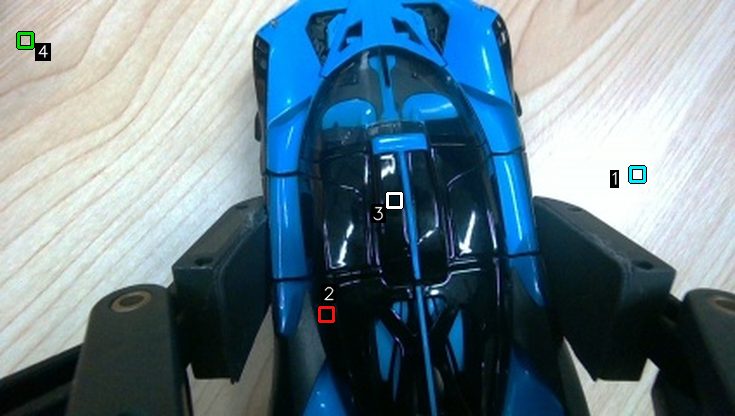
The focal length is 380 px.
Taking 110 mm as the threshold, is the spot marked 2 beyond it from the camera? Nope.
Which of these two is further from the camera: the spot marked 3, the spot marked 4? The spot marked 4.
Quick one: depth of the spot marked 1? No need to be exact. About 114 mm.
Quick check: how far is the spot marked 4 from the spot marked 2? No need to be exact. About 142 mm.
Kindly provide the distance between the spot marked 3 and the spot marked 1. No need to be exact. About 86 mm.
